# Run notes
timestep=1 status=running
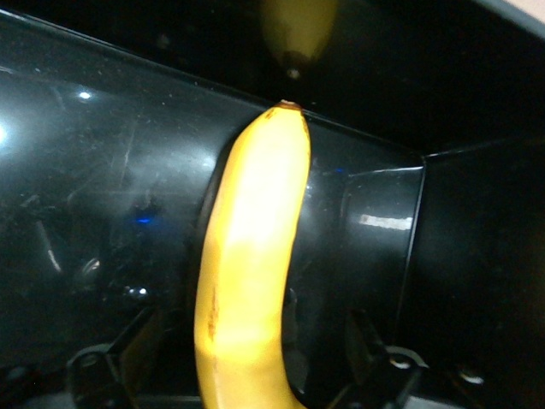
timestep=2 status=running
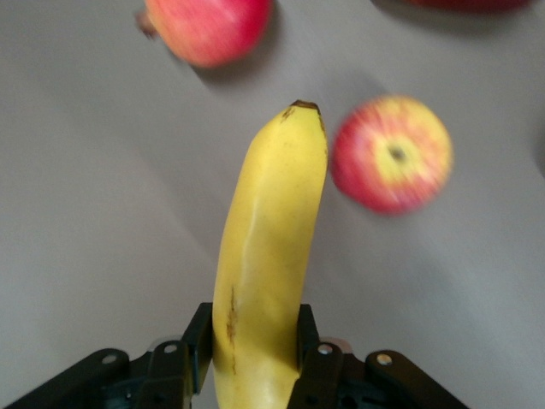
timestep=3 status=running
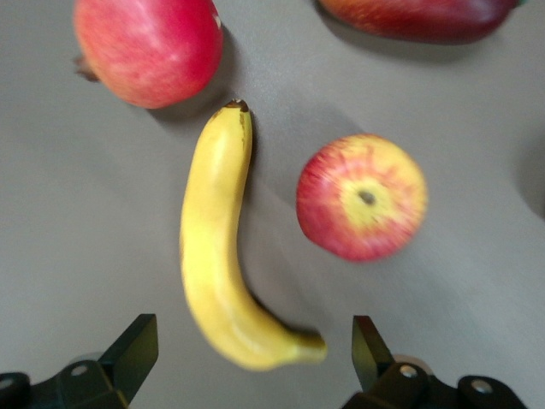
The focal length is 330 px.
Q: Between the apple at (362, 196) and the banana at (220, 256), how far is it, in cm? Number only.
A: 10.0
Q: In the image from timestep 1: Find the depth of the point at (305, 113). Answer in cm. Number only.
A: 17.8
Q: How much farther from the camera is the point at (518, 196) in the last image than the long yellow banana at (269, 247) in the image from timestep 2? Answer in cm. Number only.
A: 9.4
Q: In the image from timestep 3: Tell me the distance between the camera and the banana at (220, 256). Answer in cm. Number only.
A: 21.8
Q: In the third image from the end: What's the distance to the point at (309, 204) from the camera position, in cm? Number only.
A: 18.0
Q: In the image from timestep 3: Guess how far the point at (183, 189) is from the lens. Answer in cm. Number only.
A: 24.8
